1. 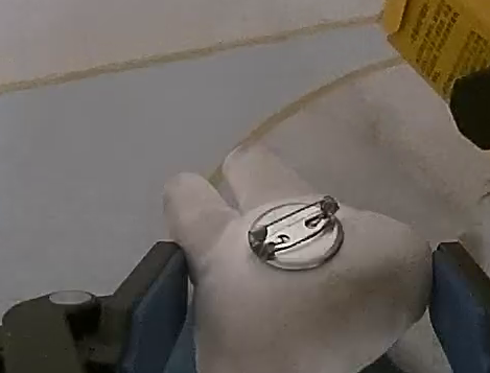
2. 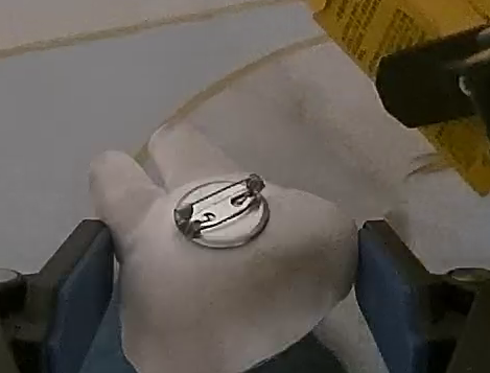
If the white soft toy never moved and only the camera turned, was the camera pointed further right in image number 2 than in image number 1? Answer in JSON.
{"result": "yes"}
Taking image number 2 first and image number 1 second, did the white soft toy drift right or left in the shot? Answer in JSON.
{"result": "right"}
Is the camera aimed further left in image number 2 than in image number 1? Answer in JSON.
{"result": "no"}
